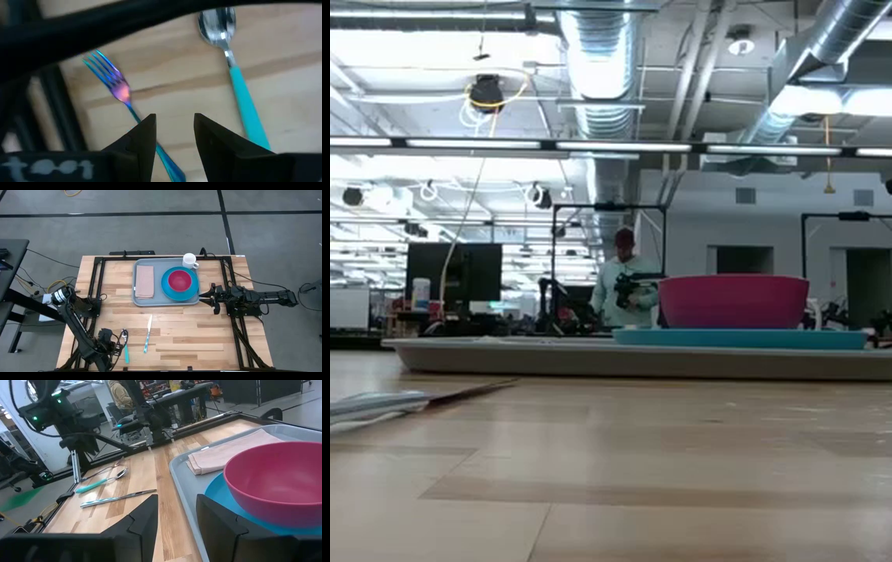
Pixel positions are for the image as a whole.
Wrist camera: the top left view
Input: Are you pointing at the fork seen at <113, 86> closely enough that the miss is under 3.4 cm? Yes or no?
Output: No
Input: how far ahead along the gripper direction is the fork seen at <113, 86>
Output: 10.8 cm along the approach axis.
